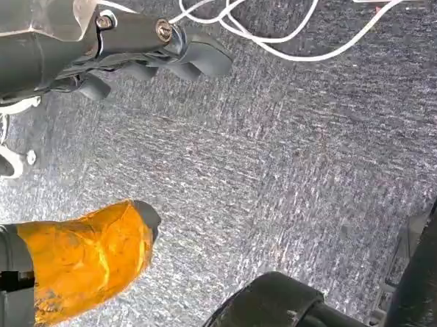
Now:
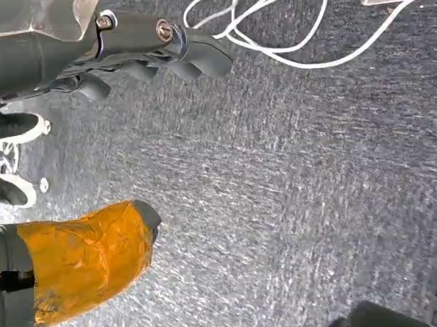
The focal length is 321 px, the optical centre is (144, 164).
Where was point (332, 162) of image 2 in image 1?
[309, 154]
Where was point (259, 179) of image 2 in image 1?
[239, 166]
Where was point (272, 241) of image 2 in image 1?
[246, 225]
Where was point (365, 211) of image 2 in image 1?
[333, 202]
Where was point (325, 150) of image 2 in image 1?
[303, 142]
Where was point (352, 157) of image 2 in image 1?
[327, 151]
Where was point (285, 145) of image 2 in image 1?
[267, 134]
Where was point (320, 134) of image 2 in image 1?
[300, 127]
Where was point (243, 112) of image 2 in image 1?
[230, 98]
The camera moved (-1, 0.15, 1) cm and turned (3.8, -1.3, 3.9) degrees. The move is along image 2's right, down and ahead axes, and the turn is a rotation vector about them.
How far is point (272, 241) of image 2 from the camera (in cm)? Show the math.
Match in image 1: (246, 225)
Lens distortion: small
Without the rotation = (246, 225) rotated by (-3.8, 1.3, -3.9) degrees = (260, 240)
Parallax in x = 260 − 272 = -12 px
Pixels from centre = 260 − 144 = 116 px
Depth = (focal length × move right − pixels from centre × move ahead) / parallax = (321 × (-1) − 116 × 1) / (-12) = (-321 − 116) / (-12) = -437 / (-12) = 36.4 cm
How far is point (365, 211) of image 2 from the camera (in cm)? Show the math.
Match in image 1: (333, 202)
Lens distortion: small
Without the rotation = (333, 202) rotated by (-3.8, 1.3, -3.9) degrees = (348, 211)
Parallax in x = 348 − 365 = -17 px
Pixels from centre = 348 − 144 = 204 px
Depth = (focal length × move right − pixels from centre × move ahead) / parallax = (321 × (-1) − 204 × 1) / (-17) = (-321 − 204) / (-17) = -525 / (-17) = 30.9 cm
